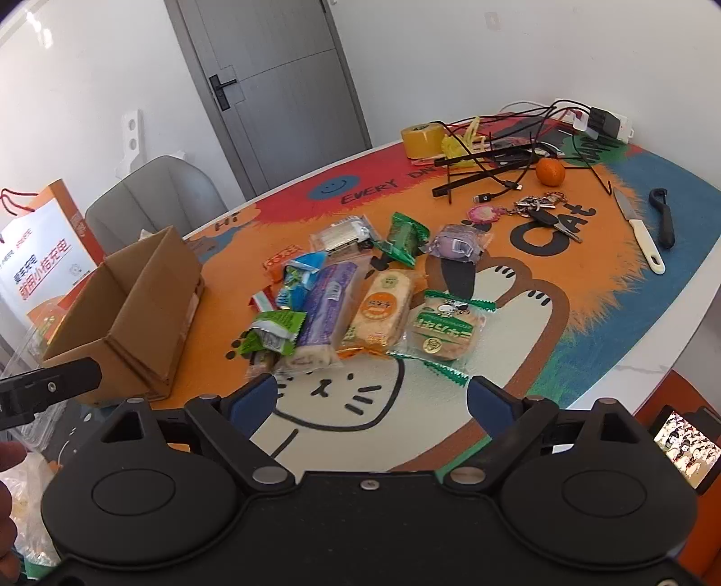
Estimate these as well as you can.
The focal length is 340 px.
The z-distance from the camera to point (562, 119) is 545 mm.
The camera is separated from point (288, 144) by 1835 mm.
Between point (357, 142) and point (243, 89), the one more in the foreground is point (243, 89).
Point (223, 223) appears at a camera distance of 591 mm.
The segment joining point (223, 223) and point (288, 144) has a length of 1482 mm.
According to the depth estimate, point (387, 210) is 444 mm from the camera.
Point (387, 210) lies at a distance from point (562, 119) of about 467 mm.
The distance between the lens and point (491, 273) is 303 mm.
